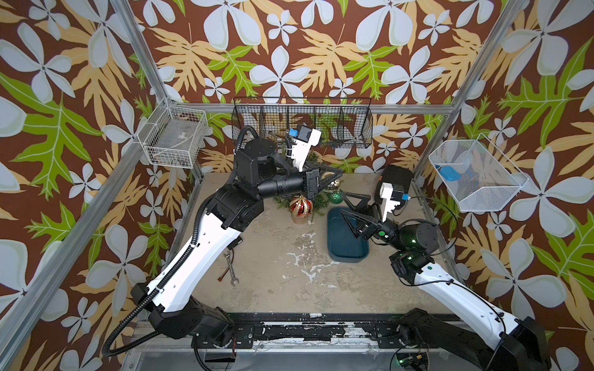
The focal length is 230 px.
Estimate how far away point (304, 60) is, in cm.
82.3
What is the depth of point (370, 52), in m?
0.80
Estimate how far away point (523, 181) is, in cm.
66.4
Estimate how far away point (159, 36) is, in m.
0.77
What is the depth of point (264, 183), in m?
0.46
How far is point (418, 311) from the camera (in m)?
0.69
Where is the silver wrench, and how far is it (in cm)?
(226, 254), 93.6 cm
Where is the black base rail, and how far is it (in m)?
(320, 330), 0.774 m
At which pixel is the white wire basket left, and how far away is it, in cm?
(174, 136), 87.4 cm
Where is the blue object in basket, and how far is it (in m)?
(449, 172), 0.880 m
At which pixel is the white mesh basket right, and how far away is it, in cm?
(487, 181), 80.1 cm
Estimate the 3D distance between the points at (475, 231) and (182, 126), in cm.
123.8
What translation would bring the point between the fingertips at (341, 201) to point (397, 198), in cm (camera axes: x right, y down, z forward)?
11.8, -0.8, -5.3
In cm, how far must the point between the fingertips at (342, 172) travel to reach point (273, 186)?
16.4
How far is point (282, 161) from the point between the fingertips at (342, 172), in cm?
17.1
